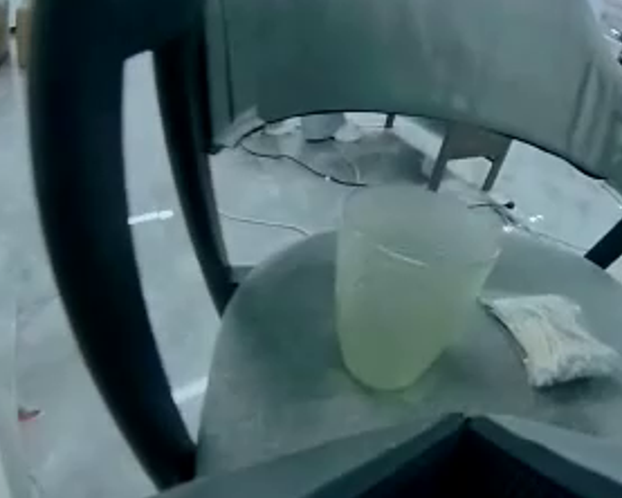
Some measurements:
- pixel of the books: Books not visible.
